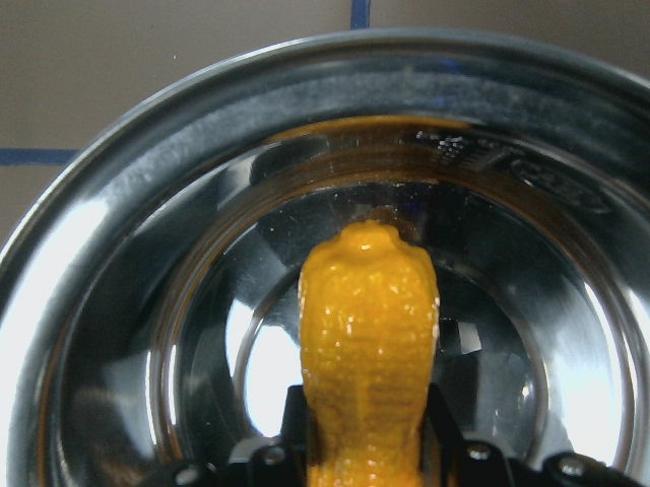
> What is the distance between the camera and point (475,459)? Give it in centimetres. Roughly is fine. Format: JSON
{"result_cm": 11}
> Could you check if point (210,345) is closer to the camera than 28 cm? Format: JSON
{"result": true}
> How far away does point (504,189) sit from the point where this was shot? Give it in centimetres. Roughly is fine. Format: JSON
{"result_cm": 17}
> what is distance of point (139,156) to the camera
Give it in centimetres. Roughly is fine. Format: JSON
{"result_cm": 13}
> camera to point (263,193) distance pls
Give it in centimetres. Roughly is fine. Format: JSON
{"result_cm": 17}
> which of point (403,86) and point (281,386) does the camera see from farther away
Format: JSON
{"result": "point (281,386)"}
